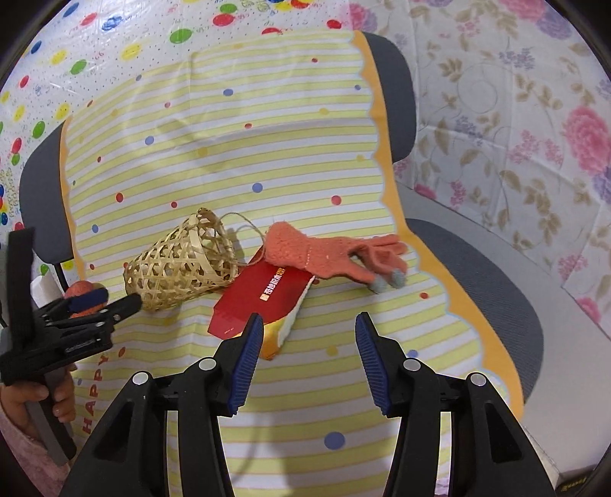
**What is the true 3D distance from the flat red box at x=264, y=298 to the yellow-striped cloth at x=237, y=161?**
About 7.9 inches apart.

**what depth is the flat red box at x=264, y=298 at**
It's 9.1 inches away.

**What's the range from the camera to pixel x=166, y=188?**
Looks like 11.4 inches.

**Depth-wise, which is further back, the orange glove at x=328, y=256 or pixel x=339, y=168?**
It's pixel x=339, y=168.

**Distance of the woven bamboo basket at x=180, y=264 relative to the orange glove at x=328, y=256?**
Estimated: 6.5 inches.

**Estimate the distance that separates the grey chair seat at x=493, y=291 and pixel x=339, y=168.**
~10.6 inches

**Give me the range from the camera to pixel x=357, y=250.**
I'd say 10.4 inches.

